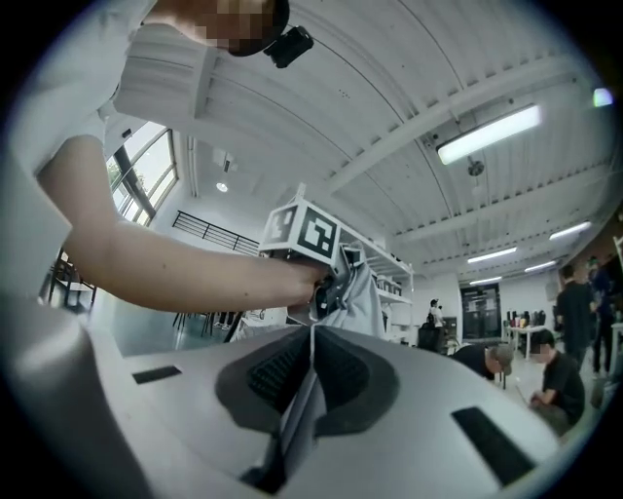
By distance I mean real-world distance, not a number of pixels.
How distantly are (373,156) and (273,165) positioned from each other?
113.8 centimetres

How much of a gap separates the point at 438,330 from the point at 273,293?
426.3 centimetres

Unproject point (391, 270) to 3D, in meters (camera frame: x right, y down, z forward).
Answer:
(1.136, 0.291, 1.946)

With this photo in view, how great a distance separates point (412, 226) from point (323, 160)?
2131 millimetres

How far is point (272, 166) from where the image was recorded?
1557 millimetres

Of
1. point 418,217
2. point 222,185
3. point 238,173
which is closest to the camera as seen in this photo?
point 418,217

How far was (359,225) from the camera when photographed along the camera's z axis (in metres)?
2.419

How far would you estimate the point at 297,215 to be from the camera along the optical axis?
0.160m

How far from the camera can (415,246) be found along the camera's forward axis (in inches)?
120.06

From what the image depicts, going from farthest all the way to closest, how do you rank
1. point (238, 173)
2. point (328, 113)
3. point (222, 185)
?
point (222, 185), point (238, 173), point (328, 113)

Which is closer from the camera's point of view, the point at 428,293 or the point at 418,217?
the point at 418,217

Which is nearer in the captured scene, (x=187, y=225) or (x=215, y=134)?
(x=215, y=134)

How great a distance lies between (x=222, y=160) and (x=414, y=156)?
5.770 meters

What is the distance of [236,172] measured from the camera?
16.052 feet

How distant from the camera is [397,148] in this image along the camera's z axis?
1.182m

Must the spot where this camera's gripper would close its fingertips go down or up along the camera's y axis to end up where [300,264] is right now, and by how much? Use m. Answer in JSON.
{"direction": "up", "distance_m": 0.035}

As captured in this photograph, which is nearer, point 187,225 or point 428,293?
point 428,293

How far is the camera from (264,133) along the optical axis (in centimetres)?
141.6

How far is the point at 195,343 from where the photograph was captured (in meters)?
2.000

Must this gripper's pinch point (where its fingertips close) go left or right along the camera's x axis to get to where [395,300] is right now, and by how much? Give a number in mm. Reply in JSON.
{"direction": "right", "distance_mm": 1036}

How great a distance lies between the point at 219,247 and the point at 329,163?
245.51 inches

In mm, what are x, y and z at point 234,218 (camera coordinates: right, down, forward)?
(-3658, -1464, 6332)

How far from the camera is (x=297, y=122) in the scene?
127.9 centimetres

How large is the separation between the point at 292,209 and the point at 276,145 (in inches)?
75.77

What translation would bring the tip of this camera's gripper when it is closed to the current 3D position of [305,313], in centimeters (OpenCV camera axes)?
(-0.4, 4.0, 10.0)

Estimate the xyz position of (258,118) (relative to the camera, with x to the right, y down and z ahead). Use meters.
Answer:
(-0.595, -1.454, 1.249)

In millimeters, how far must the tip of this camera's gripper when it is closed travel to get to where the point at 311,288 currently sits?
84
